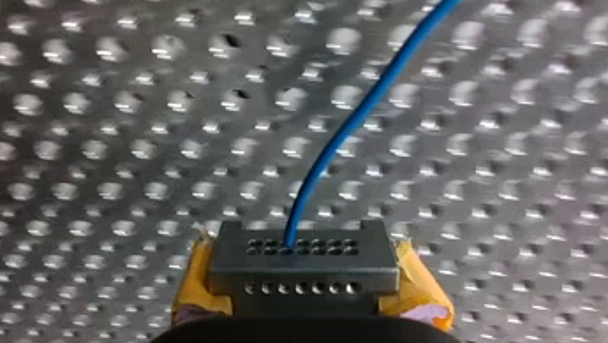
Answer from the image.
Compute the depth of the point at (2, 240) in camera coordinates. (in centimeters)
Roughly 24.3 centimeters.
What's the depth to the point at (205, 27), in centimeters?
17.9 centimeters or so.
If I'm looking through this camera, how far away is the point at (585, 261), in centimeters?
I'd say 22.0 centimeters.
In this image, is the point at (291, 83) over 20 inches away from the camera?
no
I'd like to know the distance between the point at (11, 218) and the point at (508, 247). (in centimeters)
I get 21.5 centimeters.
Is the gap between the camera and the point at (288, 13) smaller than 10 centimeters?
no
